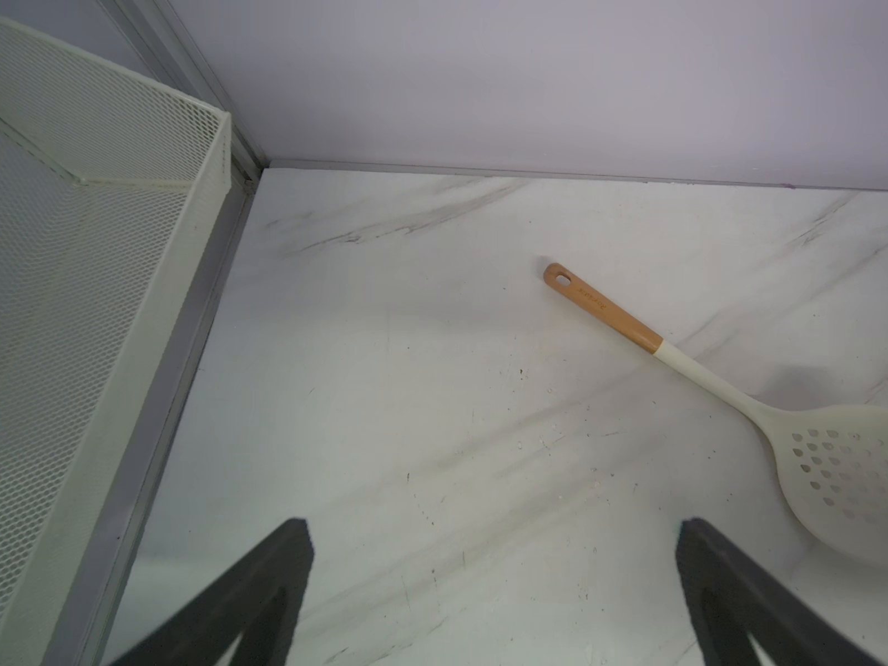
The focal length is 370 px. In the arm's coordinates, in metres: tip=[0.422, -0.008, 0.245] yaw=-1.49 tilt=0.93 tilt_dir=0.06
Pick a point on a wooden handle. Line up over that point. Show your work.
Wooden handle: at (576, 289)
Where the gripper would land: (492, 530)
Error right in the image: about 0.079 m
Error up in the image: about 0.192 m
Image right, in the arm's axes = (cos(yaw), sin(yaw)) = (cos(-1.49), sin(-1.49)) = (0.081, -0.997)
Image up, in the arm's axes = (-sin(yaw), cos(yaw)) = (0.997, 0.081)
Move = error right * image right + error up * image up = 0.079 * (0.081, -0.997) + 0.192 * (0.997, 0.081) = (0.198, -0.063) m
New position = tip + move = (0.422, -0.008) + (0.198, -0.063) = (0.620, -0.071) m
Distance to move = sqrt(0.198^2 + (-0.063)^2) = 0.208 m
Lined up already (within 0.02 m)? 0.208 >= 0.02, so no
